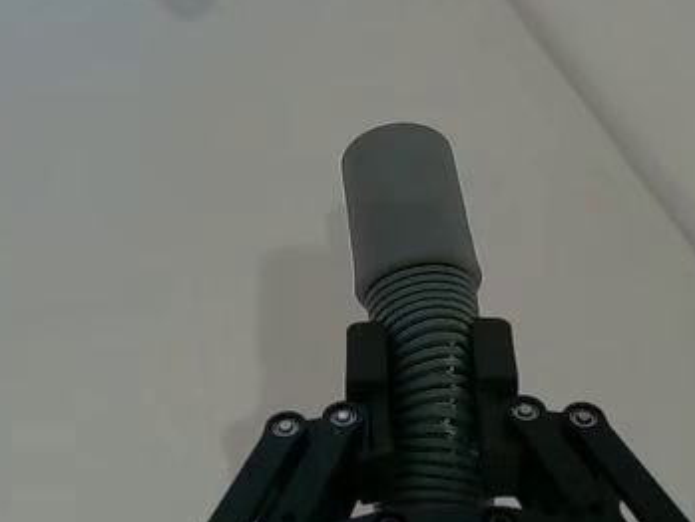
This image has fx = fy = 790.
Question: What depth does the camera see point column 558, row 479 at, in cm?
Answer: Somewhere near 13.8cm.

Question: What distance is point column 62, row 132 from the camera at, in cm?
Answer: Looks like 30.3cm.

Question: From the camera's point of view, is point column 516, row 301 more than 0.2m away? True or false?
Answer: True.

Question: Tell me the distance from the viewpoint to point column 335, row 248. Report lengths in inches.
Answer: Close to 12.1in.

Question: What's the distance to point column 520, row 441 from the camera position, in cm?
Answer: 14.8cm, roughly.

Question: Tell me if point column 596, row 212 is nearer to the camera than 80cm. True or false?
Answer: True.

